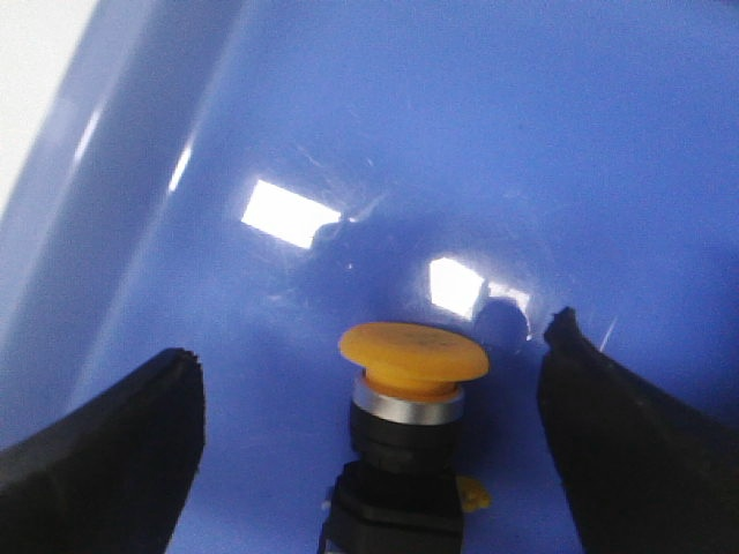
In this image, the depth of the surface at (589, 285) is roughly 6.6in.
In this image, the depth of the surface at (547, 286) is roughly 6.6in.
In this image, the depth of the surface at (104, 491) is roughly 3.1in.
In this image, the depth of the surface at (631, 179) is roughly 6.6in.
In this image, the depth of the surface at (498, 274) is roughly 6.6in.
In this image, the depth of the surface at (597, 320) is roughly 6.5in.
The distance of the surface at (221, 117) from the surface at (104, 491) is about 4.6in.
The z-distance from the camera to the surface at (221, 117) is 6.7in.
